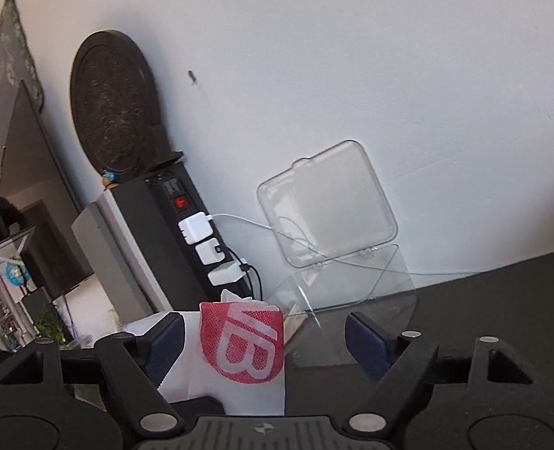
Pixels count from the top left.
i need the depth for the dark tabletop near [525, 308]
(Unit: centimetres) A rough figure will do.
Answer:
Roughly 38 centimetres.
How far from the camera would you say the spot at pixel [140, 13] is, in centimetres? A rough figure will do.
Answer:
Maybe 71 centimetres.
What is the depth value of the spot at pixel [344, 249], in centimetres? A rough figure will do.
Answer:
Depth: 67 centimetres.
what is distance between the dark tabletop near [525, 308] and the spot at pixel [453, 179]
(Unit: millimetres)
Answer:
Approximately 229 millimetres.
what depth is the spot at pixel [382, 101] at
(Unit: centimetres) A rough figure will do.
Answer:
Close to 53 centimetres.
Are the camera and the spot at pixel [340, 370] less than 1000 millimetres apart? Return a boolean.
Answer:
True
